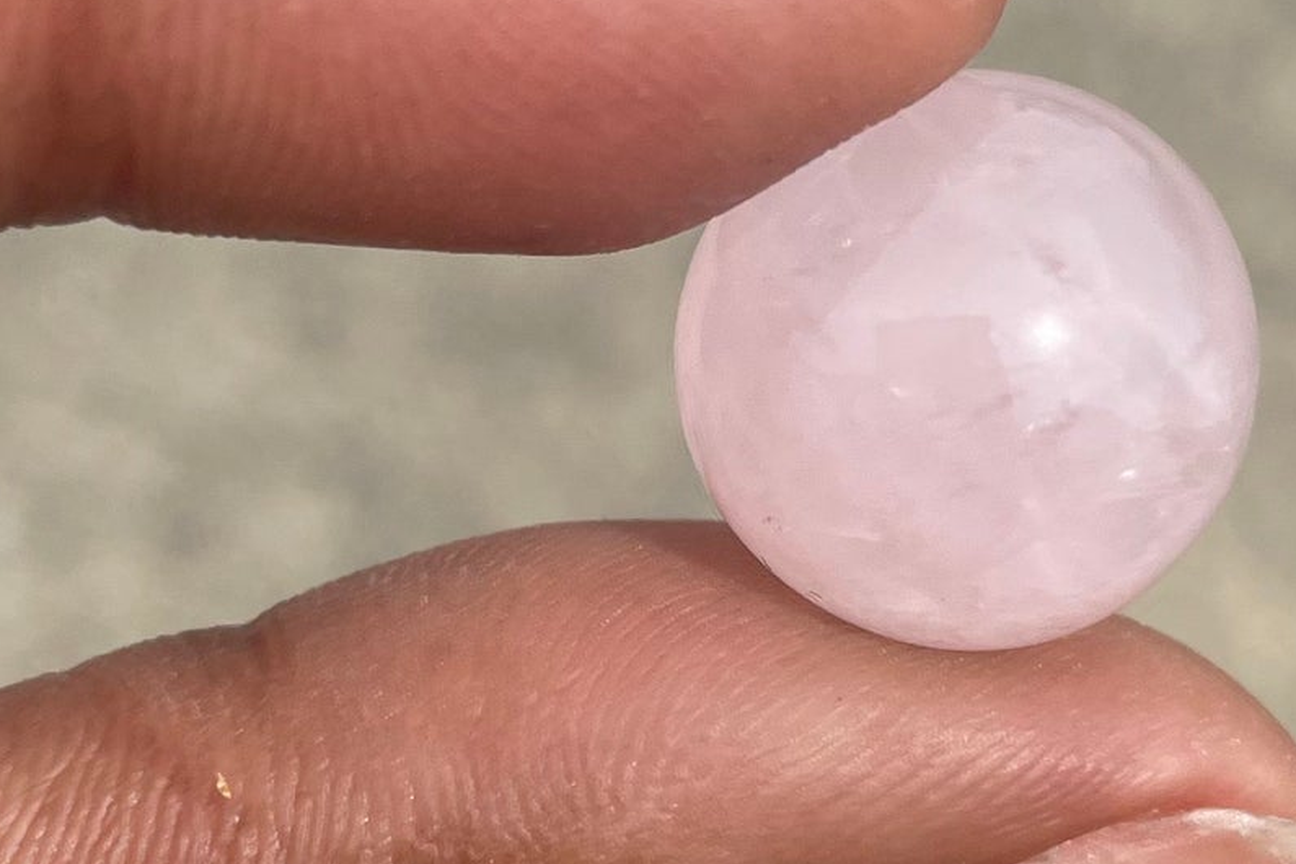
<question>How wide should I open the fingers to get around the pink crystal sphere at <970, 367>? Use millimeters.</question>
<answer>about 16 millimeters</answer>
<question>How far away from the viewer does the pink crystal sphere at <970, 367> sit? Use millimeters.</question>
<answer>about 120 millimeters</answer>
